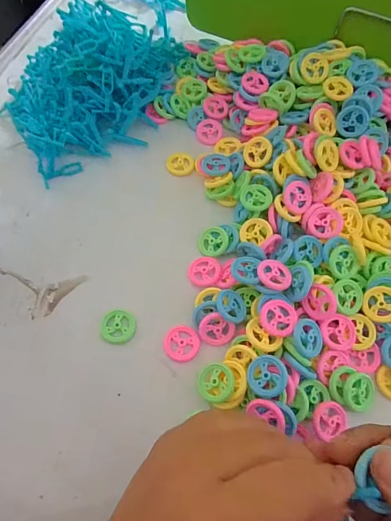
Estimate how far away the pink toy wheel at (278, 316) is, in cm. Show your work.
Edge pixels: (278, 299), (278, 337)
Physical size ≈ 3.0 cm
Apparent size = 337 − 299 = 38 px
Focal length ≈ 350 px
Depth = focal length × physical size ÷ apparent size = 350 × 3.0 ÷ 38 = 27.6 cm
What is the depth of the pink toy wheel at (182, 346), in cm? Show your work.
Edge pixels: (182, 325), (182, 363)
Physical size ≈ 3.2 cm
Apparent size = 363 − 325 = 38 px
Depth = focal length × physical size ÷ apparent size = 350 × 3.2 ÷ 38 = 29.5 cm
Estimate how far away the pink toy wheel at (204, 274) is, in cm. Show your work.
Edge pixels: (187, 272), (221, 272)
Physical size ≈ 3.0 cm
Apparent size = 221 − 187 = 34 px
Depth = focal length × physical size ÷ apparent size = 350 × 3.0 ÷ 34 = 30.9 cm
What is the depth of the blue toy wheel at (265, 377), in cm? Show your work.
Edge pixels: (267, 354), (267, 399)
Physical size ≈ 3.3 cm
Apparent size = 399 − 354 = 45 px
Depth = focal length × physical size ÷ apparent size = 350 × 3.3 ÷ 45 = 25.7 cm
